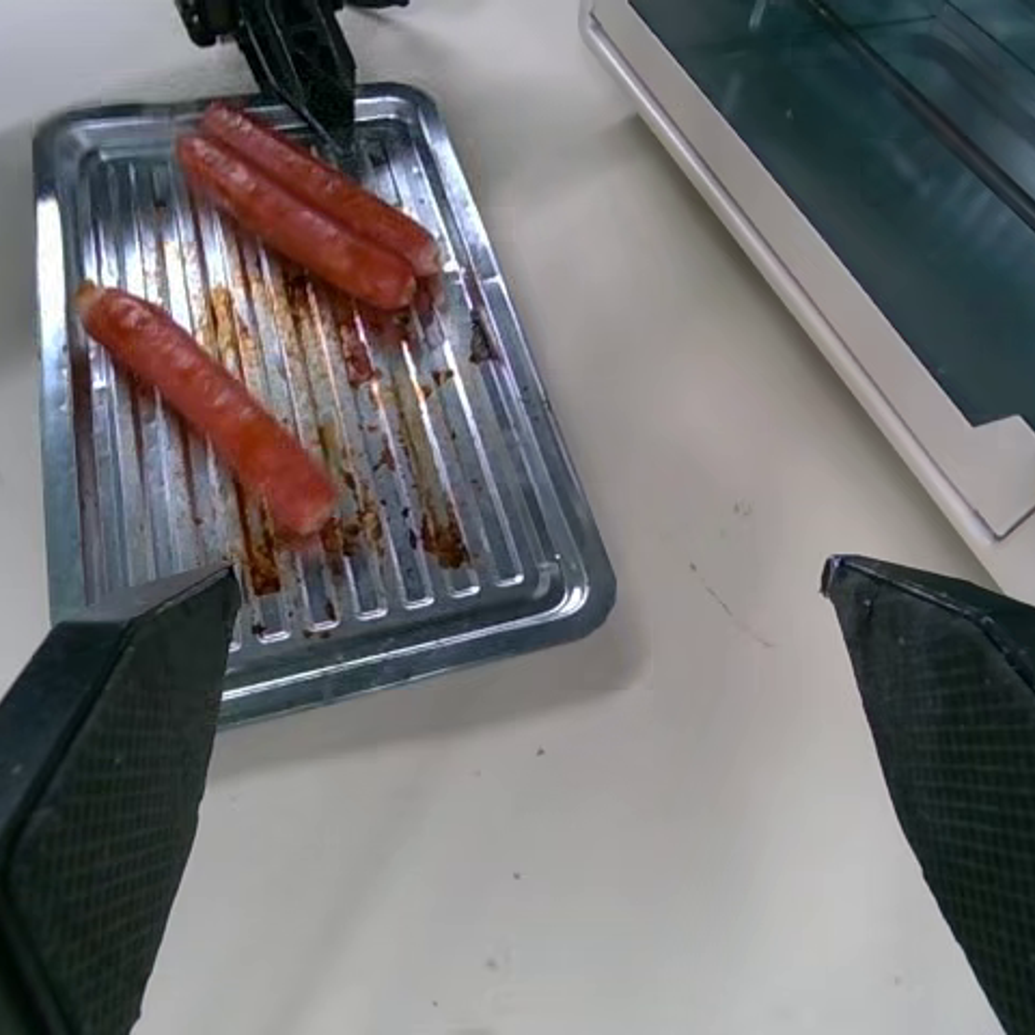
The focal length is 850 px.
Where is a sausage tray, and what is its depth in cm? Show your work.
Pixel: (460, 555)
Edge pixels: (42, 425), (540, 383)
Size in pixels = √((540 − 42)² + (425 − 383)²) = 500 px
True size ≈ 14.4 cm
Depth = focal length × true size ÷ size in pixels = 850 × 14.4 ÷ 500 = 24.5 cm
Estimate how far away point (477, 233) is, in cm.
29.8
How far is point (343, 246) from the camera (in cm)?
27.0
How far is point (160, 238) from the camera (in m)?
0.28
